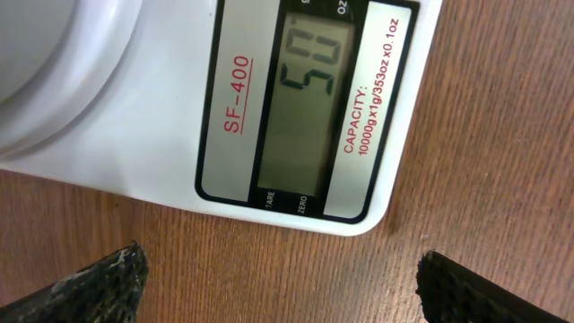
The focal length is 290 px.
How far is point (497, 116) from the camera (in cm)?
9.8
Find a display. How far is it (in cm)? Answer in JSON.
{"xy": [317, 37], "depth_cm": 8.3}
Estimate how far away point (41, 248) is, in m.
0.133
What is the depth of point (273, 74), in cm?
8.5
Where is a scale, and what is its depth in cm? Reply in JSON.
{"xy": [218, 108], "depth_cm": 8.7}
